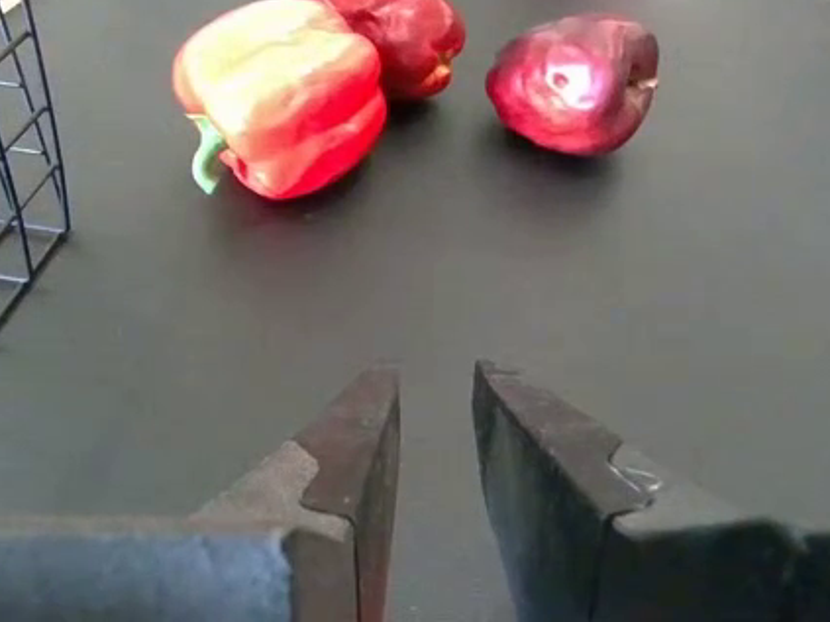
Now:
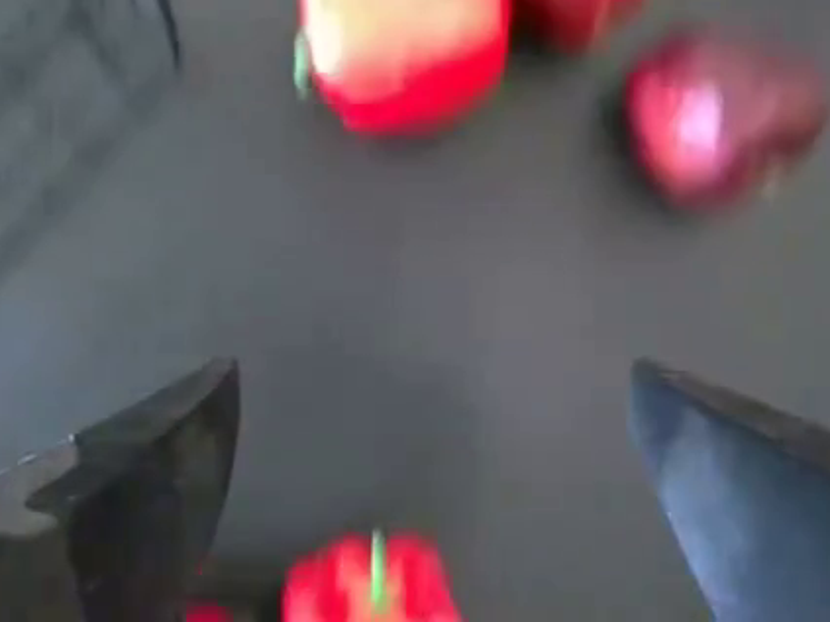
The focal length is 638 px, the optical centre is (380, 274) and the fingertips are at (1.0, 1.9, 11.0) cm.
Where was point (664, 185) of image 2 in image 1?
[566, 145]
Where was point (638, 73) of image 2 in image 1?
[497, 73]
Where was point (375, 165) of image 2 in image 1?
[293, 238]
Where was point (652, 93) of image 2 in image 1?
[518, 78]
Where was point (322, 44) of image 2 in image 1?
[223, 111]
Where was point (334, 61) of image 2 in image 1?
[240, 117]
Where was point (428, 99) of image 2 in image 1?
[335, 135]
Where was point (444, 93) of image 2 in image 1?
[342, 131]
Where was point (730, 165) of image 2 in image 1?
[615, 91]
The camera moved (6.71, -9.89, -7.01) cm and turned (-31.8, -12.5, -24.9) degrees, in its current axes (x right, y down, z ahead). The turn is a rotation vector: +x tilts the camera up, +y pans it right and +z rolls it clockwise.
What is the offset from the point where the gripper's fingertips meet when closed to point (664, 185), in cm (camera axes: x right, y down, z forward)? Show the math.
In image 1: (566, 145)
Lens distortion: small
Corrected for the turn = (566, 145) rotated by (31.8, 12.5, 24.9) degrees = (969, -169)
Shift in y = -169 - 185 = -354 px
Pixels from centre = -169 - 274 = -443 px
Depth = (focal length * move down - pixels from centre * move ahead) / shift = (638 * (-9.89) - (-443) * (-7.01)) / (-354) = (-6309.82 - 3105.43) / (-354) = -9415.25 / (-354) = 26.6 cm
Right of the camera = (x - centre x) * depth / focal length = (664 - 380) * 26.6 / 638 = 11.8 cm
Down from the camera = (y - centre y) * depth / focal length = (185 - 274) * 26.6 / 638 = -3.7 cm
Offset = (right, down, depth) - fingertips = (11.8, -3.7, 26.6) - (1.0, 1.9, 11.0) = (10.8, -5.6, 15.6) cm
Between the fingers? no
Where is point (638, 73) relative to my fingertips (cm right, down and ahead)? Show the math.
In image 1: (497, 73)
Lens distortion: small
Corrected for the turn = (497, 73) rotated by (31.8, 12.5, 24.9) degrees = (961, -341)
Shift in y = -341 - 73 = -414 px
Pixels from centre = -341 - 274 = -615 px
Depth = (focal length * move down - pixels from centre * move ahead) / shift = (638 * (-9.89) - (-615) * (-7.01)) / (-414) = (-6309.82 - 4311.15) / (-414) = -10620.97 / (-414) = 25.7 cm
Right of the camera ≈ 10.5 cm
Down from the camera ≈ -8.1 cm
Offset = (right, down, depth) - fingertips = (10.5, -8.1, 25.7) - (1.0, 1.9, 11.0) = (9.5, -10.0, 14.7) cm
Between the fingers? no
